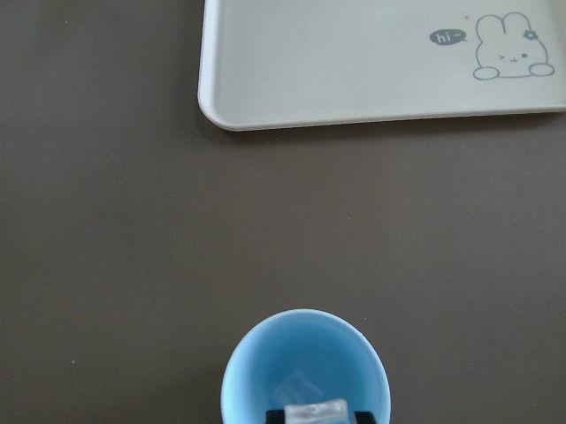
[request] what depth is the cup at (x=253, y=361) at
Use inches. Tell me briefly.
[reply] Around 8.6 in.
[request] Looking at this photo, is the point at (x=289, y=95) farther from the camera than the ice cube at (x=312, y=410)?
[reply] yes
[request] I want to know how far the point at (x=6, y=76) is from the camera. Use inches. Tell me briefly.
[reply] Estimated at 14.9 in.
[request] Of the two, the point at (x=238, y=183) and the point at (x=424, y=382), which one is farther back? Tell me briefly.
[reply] The point at (x=238, y=183), by depth.
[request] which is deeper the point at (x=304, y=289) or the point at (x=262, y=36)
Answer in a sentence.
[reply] I'd go with the point at (x=262, y=36).
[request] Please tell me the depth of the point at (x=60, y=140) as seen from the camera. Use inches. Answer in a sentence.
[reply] It's 13.7 in away.
